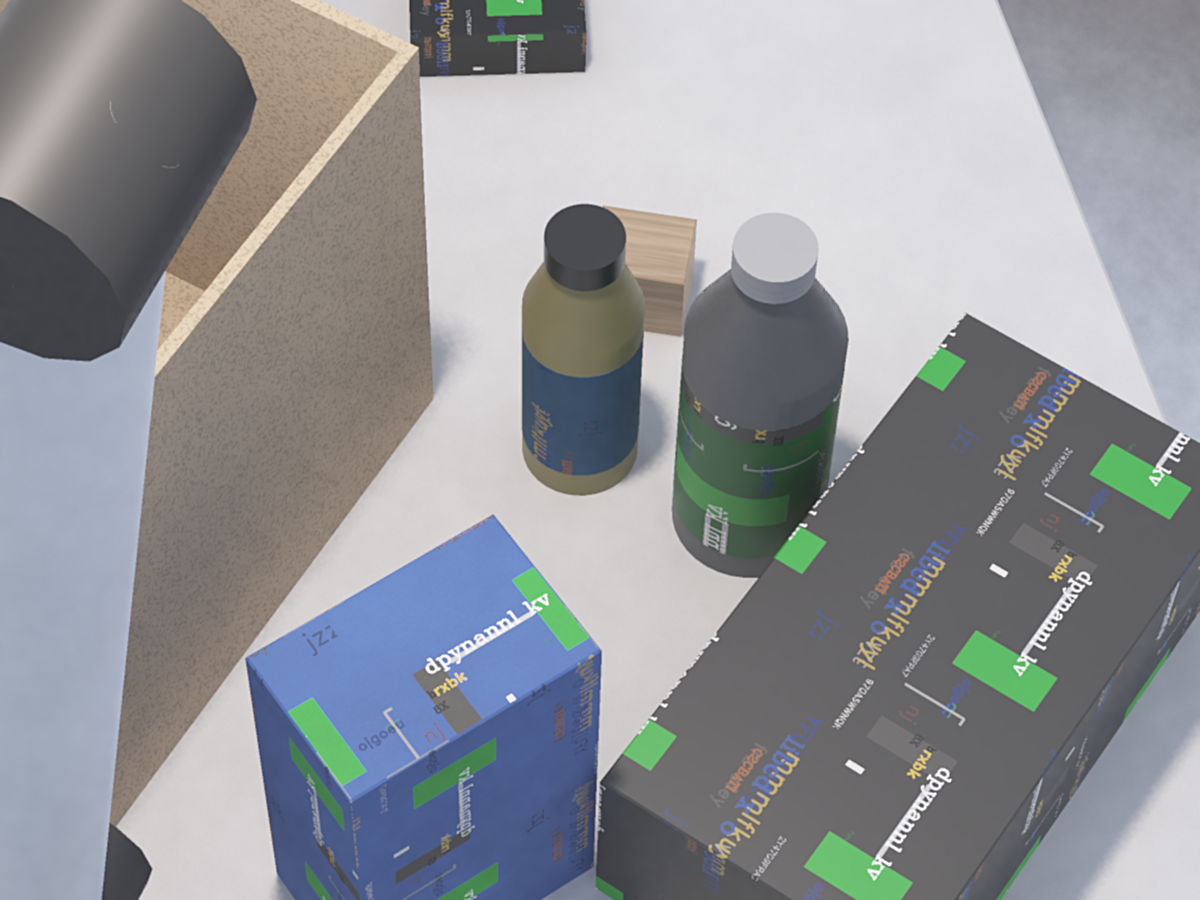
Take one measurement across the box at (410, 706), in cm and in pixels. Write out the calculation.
Real span ≈ 11.6 cm
Edges: (252, 706), (599, 706)
Span in the image = 599 - 252 = 347 px
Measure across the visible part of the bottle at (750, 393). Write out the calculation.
Real span ≈ 5.8 cm
Edges: (680, 384), (839, 405)
Span in the image = √((839 - 680)² + (405 - 384)²) = 160 px
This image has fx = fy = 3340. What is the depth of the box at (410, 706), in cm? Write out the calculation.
Distance from the camera = focal length × real span / span in the image = 3340 × 11.6 / 347 = 111.7 cm
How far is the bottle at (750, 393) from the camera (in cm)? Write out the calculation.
Distance from the camera = focal length × real span / span in the image = 3340 × 5.8 / 160 = 121.1 cm
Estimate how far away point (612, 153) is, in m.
1.405
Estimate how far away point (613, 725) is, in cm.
125.9
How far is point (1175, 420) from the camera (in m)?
2.300
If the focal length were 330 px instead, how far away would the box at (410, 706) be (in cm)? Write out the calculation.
Distance from the camera = focal length × real span / span in the image = 330 × 11.6 / 347 = 11.0 cm
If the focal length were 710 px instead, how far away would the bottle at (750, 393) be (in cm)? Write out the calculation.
Distance from the camera = focal length × real span / span in the image = 710 × 5.8 / 160 = 25.7 cm
